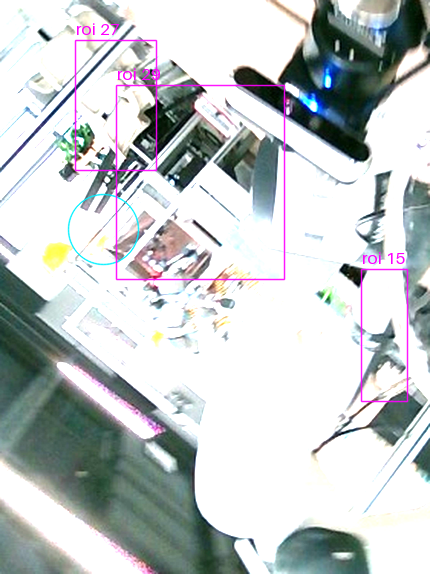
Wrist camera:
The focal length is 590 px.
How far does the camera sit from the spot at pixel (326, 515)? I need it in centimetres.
69.9cm
